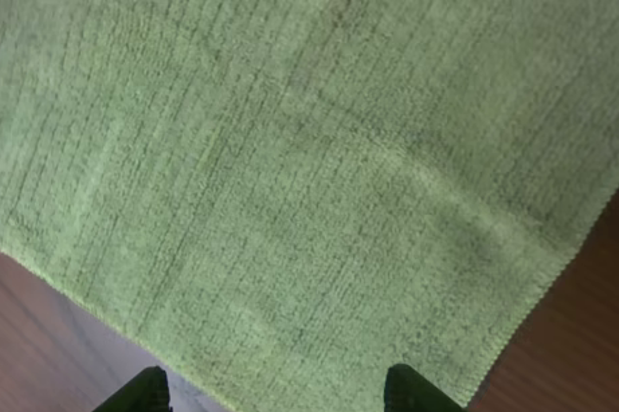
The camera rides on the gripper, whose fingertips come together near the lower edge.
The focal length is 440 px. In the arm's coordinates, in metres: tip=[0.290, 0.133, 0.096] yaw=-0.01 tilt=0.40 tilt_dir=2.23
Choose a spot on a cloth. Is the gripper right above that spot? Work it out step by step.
Cloth: at (304, 180)
Spot straight below the gripper: (333, 290)
Gap right in the image: about -0.014 m
Gap up in the image: about 0.049 m
Image right, in the arm's axes = (cos(yaw), sin(yaw)) = (cos(-0.01), sin(-0.01)) = (1.000, -0.010)
Image up, in the arm's axes = (-sin(yaw), cos(yaw)) = (0.010, 1.000)
Move = gap right * image right + gap up * image up = -0.014 * (1.000, -0.010) + 0.049 * (0.010, 1.000) = (-0.014, 0.049) m
New position = tip + move = (0.290, 0.133) + (-0.014, 0.049) = (0.276, 0.182) m
Distance to move = sqrt((-0.014)^2 + 0.049^2) = 0.051 m
Lined up (within 0.02 m)? 0.051 >= 0.02, so no
